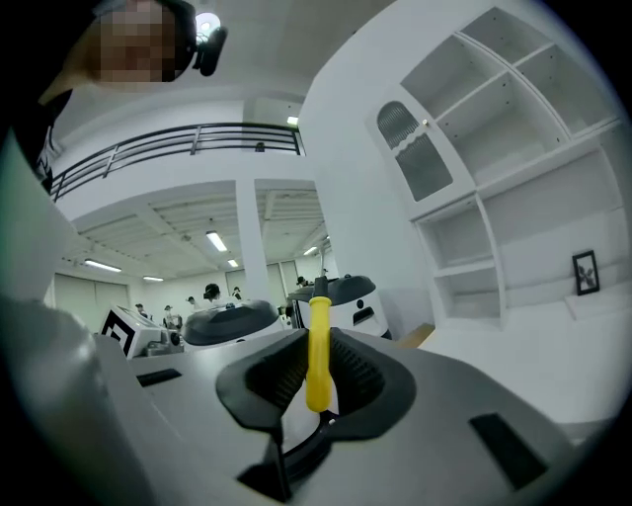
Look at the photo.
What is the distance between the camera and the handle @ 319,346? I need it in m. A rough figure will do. 0.10
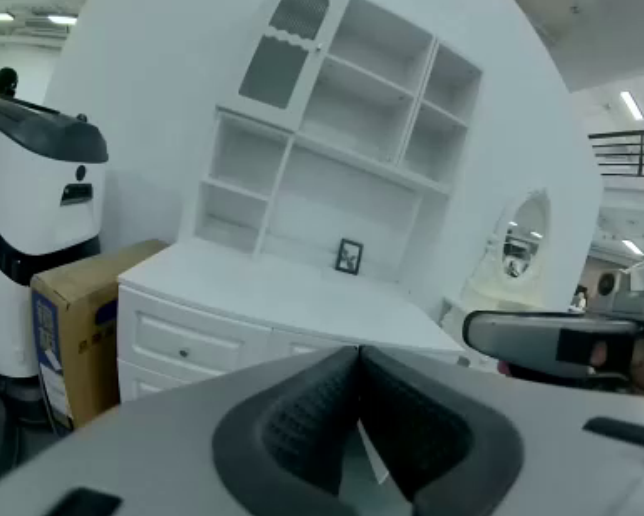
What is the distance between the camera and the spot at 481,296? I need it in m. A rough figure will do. 1.35
